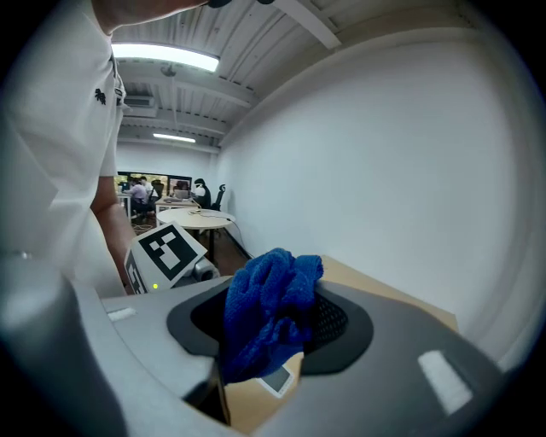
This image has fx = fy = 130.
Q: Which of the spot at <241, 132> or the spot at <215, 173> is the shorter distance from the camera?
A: The spot at <241, 132>
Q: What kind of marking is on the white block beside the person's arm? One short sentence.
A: It has a black and white square fiducial-style marker on it.
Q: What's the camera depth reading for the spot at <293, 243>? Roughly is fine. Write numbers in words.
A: One hundred twenty-three centimetres
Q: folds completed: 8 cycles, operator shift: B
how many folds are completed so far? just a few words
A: 8 cycles
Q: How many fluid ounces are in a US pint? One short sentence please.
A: A US pint is 16 US fluid ounces.
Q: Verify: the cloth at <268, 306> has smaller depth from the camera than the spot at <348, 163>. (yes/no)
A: Yes
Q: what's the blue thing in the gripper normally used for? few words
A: Wiping and cleaning
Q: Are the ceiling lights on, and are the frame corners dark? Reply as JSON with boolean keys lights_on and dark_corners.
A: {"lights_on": true, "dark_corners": true}
